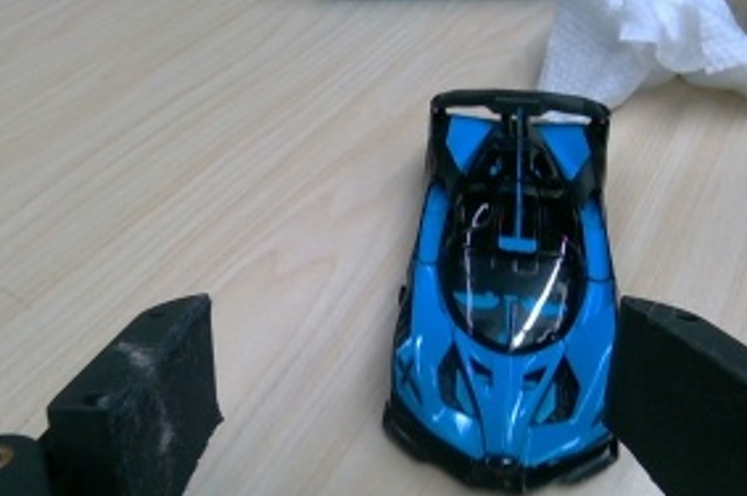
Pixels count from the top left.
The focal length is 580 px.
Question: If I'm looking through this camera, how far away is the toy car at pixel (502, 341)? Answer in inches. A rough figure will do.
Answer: Close to 7 inches.

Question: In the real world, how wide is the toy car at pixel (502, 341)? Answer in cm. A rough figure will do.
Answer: roughly 7 centimetres

